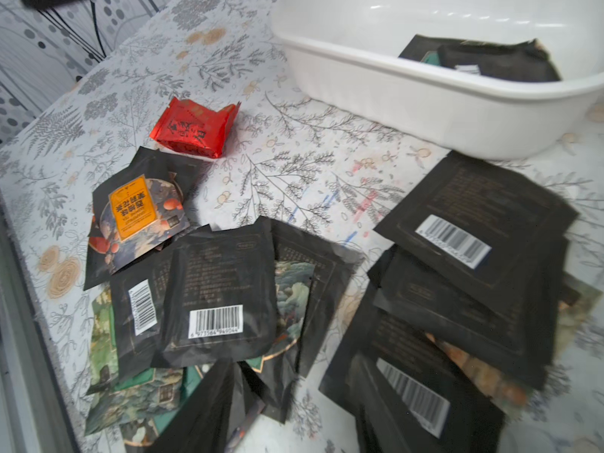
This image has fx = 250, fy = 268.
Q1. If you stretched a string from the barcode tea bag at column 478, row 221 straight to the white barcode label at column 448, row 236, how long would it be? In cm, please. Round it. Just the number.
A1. 2

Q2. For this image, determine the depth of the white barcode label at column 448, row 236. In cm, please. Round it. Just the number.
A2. 15

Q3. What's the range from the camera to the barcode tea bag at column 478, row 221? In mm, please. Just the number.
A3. 151

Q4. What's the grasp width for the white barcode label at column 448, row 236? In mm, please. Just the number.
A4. 16

